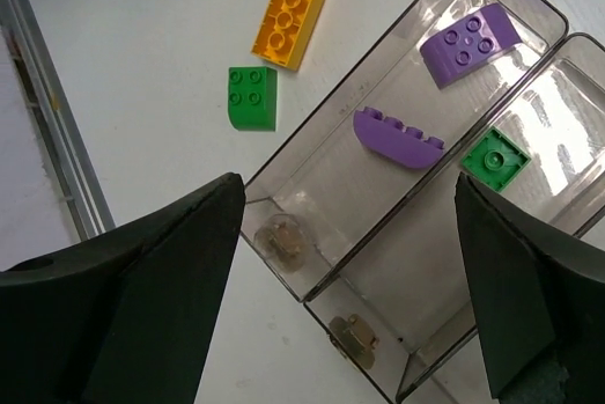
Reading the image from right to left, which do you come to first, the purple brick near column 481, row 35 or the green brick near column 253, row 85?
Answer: the purple brick
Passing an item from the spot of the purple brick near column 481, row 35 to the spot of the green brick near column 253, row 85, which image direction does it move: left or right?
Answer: left
